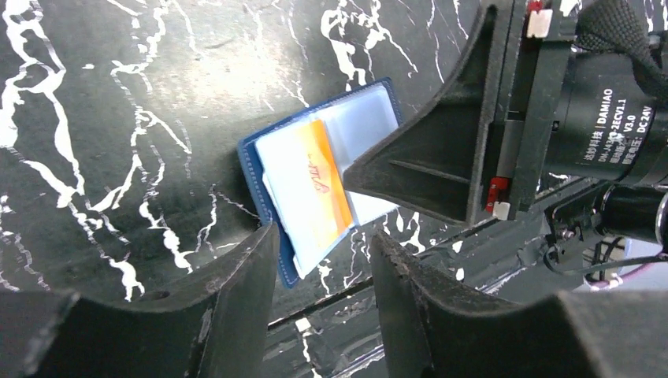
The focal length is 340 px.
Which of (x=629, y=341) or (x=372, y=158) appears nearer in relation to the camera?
(x=629, y=341)

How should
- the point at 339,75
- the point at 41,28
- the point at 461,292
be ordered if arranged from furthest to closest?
the point at 339,75 > the point at 41,28 > the point at 461,292

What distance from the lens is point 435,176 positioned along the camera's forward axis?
0.179 m

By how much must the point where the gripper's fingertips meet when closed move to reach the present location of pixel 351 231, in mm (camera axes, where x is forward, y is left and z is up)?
(134, -22, -14)

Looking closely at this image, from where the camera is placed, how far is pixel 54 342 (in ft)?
0.109

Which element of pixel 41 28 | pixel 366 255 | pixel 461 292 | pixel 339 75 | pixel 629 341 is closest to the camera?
pixel 629 341

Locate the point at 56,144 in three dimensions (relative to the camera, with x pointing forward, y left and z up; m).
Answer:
(0.200, 0.161, 0.028)

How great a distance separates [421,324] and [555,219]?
0.385 m

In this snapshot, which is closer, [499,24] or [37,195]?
[499,24]

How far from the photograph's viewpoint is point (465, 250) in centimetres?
33.9

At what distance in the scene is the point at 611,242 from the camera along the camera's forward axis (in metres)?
0.407

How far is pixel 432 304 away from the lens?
6.7 cm

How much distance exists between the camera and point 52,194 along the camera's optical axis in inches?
7.96

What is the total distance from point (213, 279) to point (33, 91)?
7.56 inches

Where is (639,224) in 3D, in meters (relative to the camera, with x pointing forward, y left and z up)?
(0.361, -0.335, -0.035)

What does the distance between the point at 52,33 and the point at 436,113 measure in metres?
0.220

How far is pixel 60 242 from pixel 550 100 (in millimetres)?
271

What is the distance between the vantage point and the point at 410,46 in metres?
0.283

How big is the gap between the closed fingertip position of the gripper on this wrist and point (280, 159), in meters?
0.085

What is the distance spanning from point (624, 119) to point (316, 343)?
0.830 ft

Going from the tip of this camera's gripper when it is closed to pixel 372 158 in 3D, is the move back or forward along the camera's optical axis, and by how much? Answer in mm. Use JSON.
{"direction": "forward", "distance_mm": 44}

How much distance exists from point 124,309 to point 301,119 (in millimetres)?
211

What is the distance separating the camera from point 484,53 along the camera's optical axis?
0.144 meters

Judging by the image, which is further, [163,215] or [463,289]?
[163,215]

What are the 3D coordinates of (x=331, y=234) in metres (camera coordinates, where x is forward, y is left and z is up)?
(0.249, -0.002, -0.030)

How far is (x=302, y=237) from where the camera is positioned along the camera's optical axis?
0.735 ft

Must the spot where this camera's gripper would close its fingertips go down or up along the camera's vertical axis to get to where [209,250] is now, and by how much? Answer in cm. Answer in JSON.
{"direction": "down", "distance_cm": 2.3}
